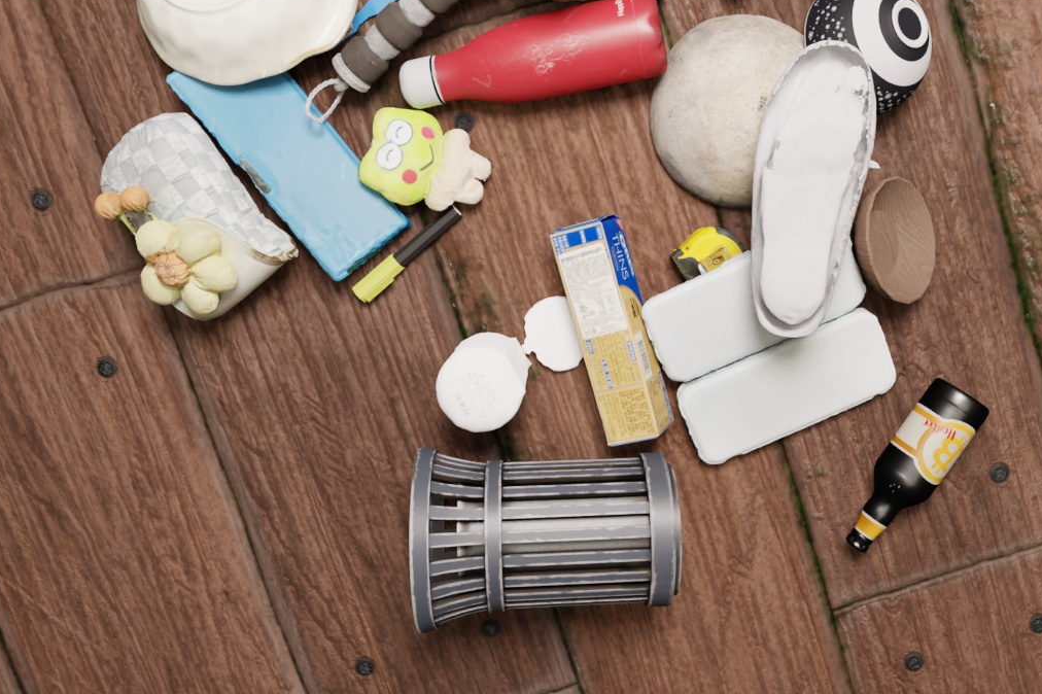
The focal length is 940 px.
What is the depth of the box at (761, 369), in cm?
88.8
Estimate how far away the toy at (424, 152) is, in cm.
86.4
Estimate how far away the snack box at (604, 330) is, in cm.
87.9
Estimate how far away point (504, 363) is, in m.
0.82
